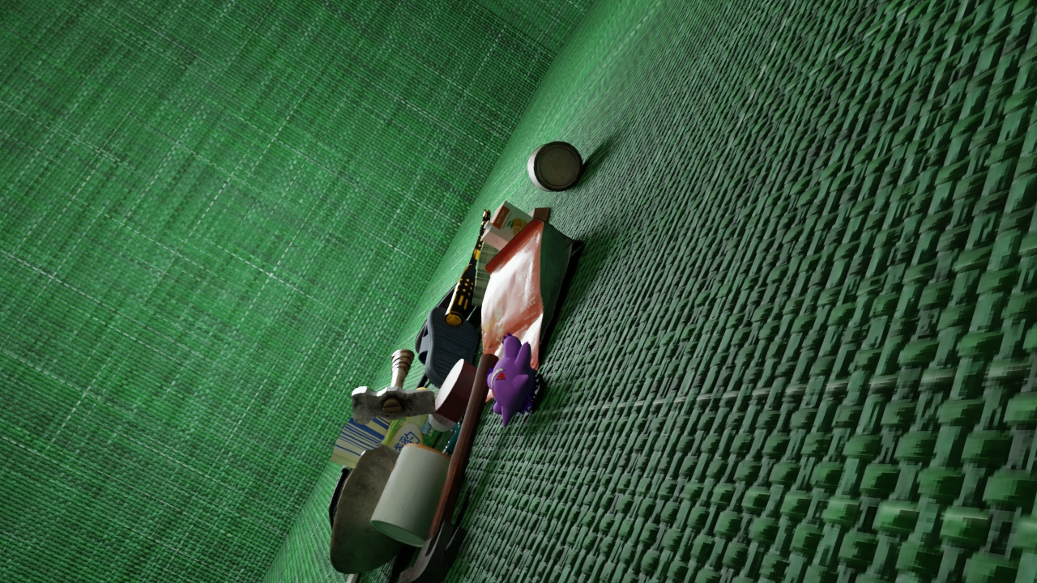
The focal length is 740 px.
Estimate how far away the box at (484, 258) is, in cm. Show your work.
Endpoints: (492, 221), (472, 304)
True size ≈ 16.8 cm
Size in the image = √((492 - 472)² + (304 - 221)²) = 85 px
Distance = focal length · true size / size in the image = 740 · 16.8 / 85 = 146.3 cm
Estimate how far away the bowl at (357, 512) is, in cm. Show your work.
Endpoints: (366, 450), (373, 569)
True size ≈ 16.4 cm
Size in the image = √((373 - 366)² + (569 - 450)²) = 119 px
Distance = focal length · true size / size in the image = 740 · 16.4 / 119 = 102.0 cm
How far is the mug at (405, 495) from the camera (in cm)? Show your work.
Endpoints: (431, 448), (394, 540)
True size ≈ 12.6 cm
Size in the image = √((431 - 394)² + (540 - 448)²) = 99 px
Distance = focal length · true size / size in the image = 740 · 12.6 / 99 = 94.2 cm
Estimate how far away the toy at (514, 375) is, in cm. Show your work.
Endpoints: (528, 342), (497, 414)
True size ≈ 9.0 cm
Size in the image = √((528 - 497)² + (414 - 342)²) = 78 px
Distance = focal length · true size / size in the image = 740 · 9.0 / 78 = 85.4 cm
